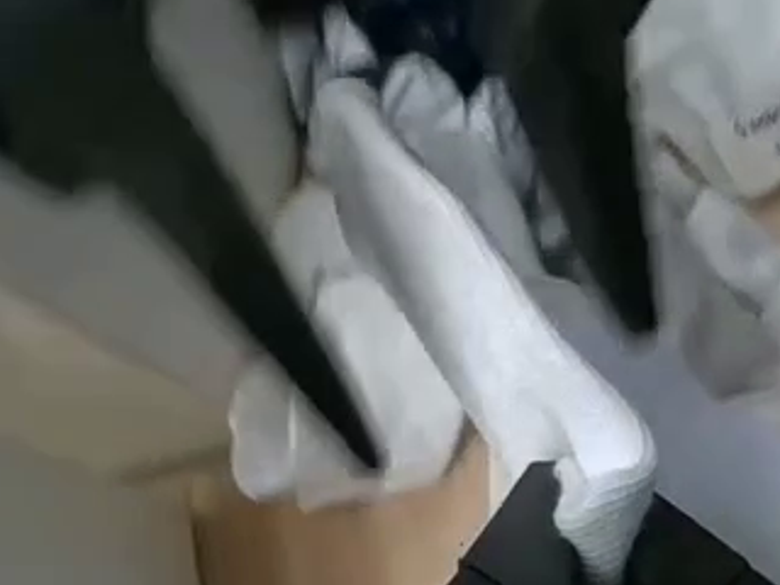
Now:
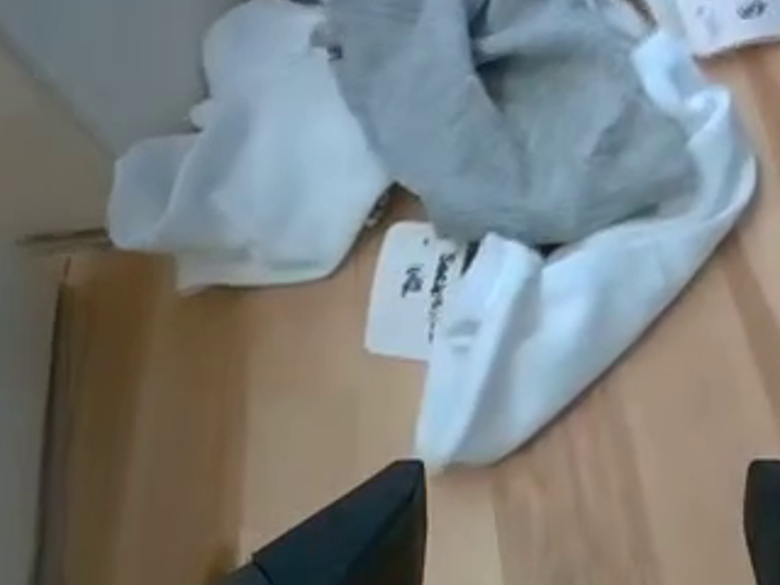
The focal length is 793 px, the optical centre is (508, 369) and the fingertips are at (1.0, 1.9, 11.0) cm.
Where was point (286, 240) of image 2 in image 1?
[395, 447]
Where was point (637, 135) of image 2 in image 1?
[717, 325]
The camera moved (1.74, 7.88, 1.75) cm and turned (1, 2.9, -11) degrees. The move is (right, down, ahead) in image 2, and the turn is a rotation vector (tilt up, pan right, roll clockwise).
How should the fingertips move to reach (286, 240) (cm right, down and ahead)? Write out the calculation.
In image 1: (395, 447)
Lens distortion: small
Corrected for the turn = (395, 447) rotated by (-1, -2.9, 11) degrees = (339, 435)
Disparity in y = 435 - 240 = 195 px
Pixels from centre = 435 - 369 = 66 px
Depth = (focal length * move down - pixels from centre * move ahead) / disparity = (793 * 7.88 - 66 * 1.75) / 195 = (6248.84 - 115.5) / 195 = 6133.34 / 195 = 31.5 cm
Right of the camera = (x - centre x) * depth / focal length = (286 - 508) * 31.5 / 793 = -8.8 cm
Down from the camera = (y - centre y) * depth / focal length = (240 - 369) * 31.5 / 793 = -5.1 cm
From the fingertips = (right, down, depth) - fingertips = (-8.8, -5.1, 31.5) - (1.0, 1.9, 11.0) = (-9.8, -7.0, 20.5) cm
If I closed now, would that point be between the fingertips? no
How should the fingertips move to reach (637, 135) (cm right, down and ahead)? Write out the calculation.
In image 1: (717, 325)
Lens distortion: small
Corrected for the turn = (717, 325) rotated by (-1, -2.9, 11) degrees = (678, 376)
Disparity in y = 376 - 135 = 241 px
Pixels from centre = 376 - 369 = 7 px
Depth = (focal length * move down - pixels from centre * move ahead) / disparity = (793 * 7.88 - 7 * 1.75) / 241 = (6248.84 - 12.25) / 241 = 6236.59 / 241 = 25.9 cm
Right of the camera = (x - centre x) * depth / focal length = (637 - 508) * 25.9 / 793 = 4.2 cm
Down from the camera = (y - centre y) * depth / focal length = (135 - 369) * 25.9 / 793 = -7.6 cm
From the fingertips = (right, down, depth) - fingertips = (4.2, -7.6, 25.9) - (1.0, 1.9, 11.0) = (3.2, -9.5, 14.9) cm
If I closed now, would that point be between the fingertips? no
